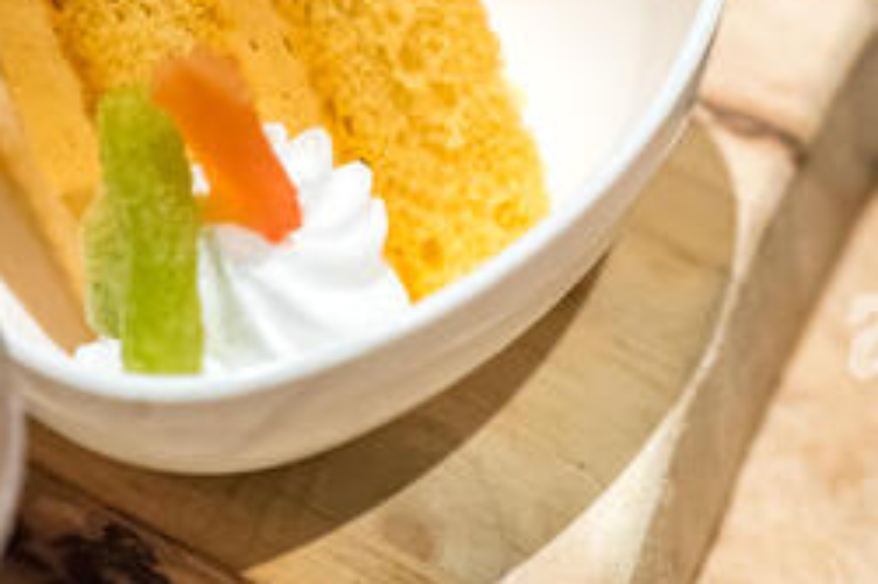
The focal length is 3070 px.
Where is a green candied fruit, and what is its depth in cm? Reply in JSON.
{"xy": [145, 239], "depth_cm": 28.6}
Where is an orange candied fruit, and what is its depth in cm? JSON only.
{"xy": [229, 145], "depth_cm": 29.1}
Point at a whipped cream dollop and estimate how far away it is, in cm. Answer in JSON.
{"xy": [288, 271], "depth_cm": 29.4}
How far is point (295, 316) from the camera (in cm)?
29.2
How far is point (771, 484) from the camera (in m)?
0.328
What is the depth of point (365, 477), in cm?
30.6
